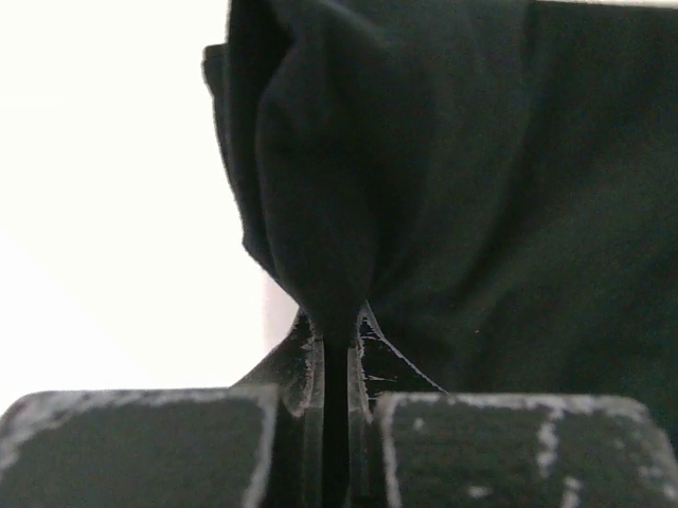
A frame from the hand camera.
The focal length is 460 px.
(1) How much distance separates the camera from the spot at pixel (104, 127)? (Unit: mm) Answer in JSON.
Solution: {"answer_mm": 231}
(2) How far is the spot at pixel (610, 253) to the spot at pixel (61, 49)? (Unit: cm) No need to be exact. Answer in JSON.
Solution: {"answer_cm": 28}
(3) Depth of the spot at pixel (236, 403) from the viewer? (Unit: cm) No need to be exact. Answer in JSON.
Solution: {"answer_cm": 3}
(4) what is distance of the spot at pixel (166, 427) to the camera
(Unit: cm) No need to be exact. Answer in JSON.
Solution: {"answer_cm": 3}
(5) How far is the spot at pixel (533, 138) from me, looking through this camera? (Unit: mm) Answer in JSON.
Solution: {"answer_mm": 186}
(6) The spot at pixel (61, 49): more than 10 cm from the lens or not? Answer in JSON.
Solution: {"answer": true}
